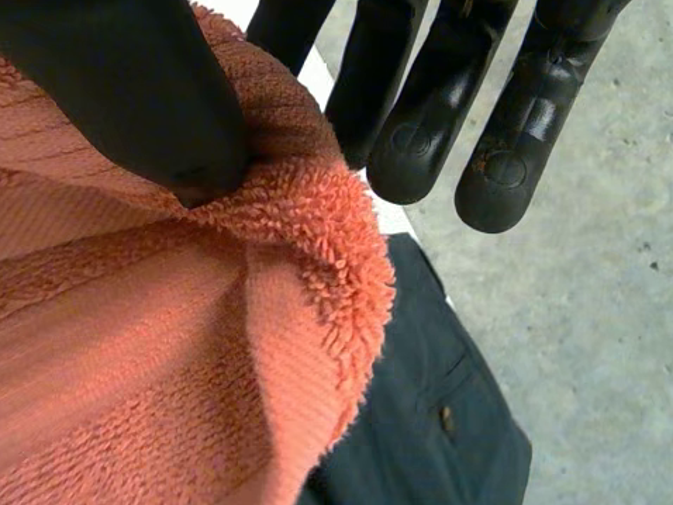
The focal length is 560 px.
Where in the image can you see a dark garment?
[439,448]

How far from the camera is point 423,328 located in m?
0.34

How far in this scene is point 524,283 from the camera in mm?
622

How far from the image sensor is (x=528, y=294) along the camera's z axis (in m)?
0.62

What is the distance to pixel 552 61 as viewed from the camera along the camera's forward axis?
4.49 inches

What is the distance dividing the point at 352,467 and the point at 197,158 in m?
0.18

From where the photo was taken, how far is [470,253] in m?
0.63

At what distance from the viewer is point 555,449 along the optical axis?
2.246ft

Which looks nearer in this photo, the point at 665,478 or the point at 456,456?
the point at 456,456

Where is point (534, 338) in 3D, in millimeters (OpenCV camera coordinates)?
(224, 97, 642)

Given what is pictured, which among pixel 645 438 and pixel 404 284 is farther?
pixel 645 438

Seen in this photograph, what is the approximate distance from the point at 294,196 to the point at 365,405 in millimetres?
173

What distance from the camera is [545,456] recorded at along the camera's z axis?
692mm

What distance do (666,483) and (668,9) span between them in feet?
1.69

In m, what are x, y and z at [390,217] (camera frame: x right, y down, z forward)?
(0.057, -0.038, 0.587)

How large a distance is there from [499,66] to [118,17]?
54.5 centimetres

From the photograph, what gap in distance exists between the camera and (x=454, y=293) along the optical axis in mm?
651

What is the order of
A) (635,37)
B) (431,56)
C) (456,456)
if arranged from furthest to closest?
(635,37) > (456,456) > (431,56)
